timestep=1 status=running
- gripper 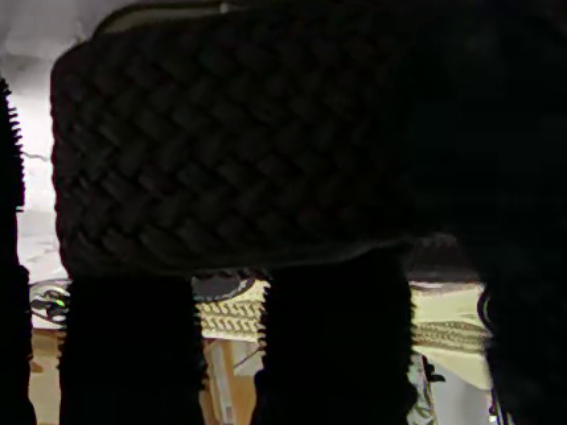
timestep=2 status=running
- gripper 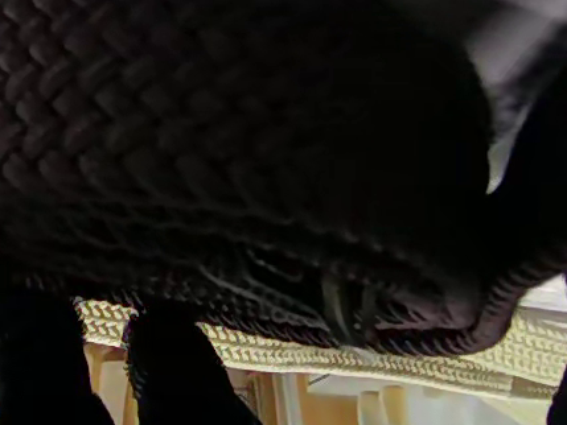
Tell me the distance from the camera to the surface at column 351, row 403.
Estimated at 1.14 metres.

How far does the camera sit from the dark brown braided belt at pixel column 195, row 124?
Somewhere near 0.07 metres.

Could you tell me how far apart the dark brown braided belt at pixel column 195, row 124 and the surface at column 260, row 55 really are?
Just about 0.01 metres.

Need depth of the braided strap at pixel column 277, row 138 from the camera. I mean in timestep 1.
Around 0.10 metres.

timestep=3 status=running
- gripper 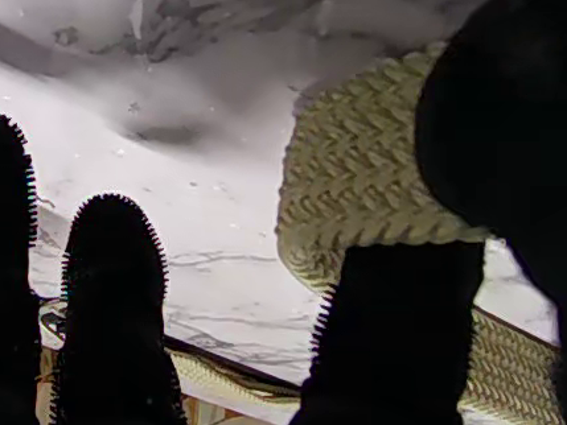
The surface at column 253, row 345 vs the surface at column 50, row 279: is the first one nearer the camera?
nope

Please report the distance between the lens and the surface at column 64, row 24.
Its depth is about 0.13 metres.

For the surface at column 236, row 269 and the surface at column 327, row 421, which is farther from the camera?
The surface at column 236, row 269 is further away.

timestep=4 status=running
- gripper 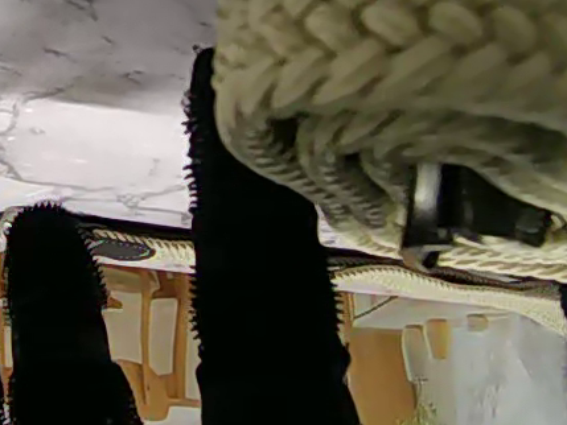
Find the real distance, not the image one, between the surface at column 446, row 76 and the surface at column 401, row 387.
My estimate is 1.11 metres.

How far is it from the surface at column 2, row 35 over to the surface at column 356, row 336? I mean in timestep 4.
My estimate is 0.97 metres.

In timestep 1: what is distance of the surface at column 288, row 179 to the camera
I'd estimate 0.10 metres.

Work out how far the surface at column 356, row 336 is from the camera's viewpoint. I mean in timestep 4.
Roughly 1.07 metres.

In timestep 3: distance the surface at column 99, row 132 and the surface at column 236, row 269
They're about 0.11 metres apart.

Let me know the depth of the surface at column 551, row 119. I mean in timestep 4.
0.07 metres from the camera.

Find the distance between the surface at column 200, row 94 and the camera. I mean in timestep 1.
It's 0.10 metres away.

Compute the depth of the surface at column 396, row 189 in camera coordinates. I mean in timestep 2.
Roughly 0.08 metres from the viewpoint.

